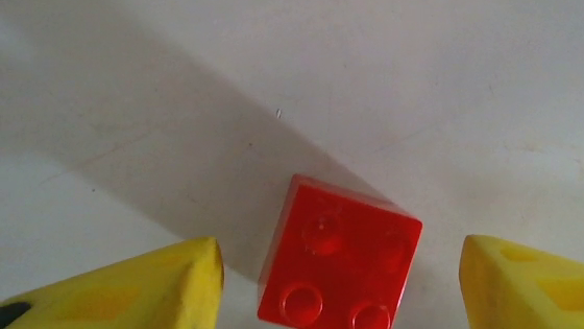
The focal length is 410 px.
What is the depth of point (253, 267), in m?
0.11
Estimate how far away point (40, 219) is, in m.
0.10
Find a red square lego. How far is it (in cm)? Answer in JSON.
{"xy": [335, 275], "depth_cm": 9.2}
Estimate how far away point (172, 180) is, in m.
0.11
